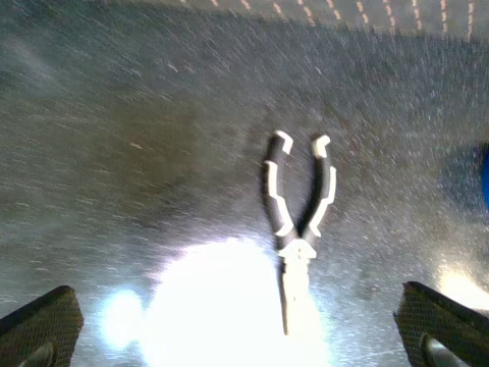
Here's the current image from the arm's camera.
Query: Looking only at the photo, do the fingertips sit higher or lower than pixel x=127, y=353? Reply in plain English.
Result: In the photo, the fingertips appear higher than pixel x=127, y=353.
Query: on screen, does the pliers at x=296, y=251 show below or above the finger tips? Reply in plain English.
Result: In the photo, the pliers at x=296, y=251 is above the finger tips.
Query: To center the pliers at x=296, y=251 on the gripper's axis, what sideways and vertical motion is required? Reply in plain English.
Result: The in-plane displacement from the gripper axis to the pliers at x=296, y=251 amounts to 2.0 inches right and 3.8 inches down.
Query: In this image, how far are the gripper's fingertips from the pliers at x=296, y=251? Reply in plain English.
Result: The distance from the fingertips to the pliers at x=296, y=251 is 7.3 inches.
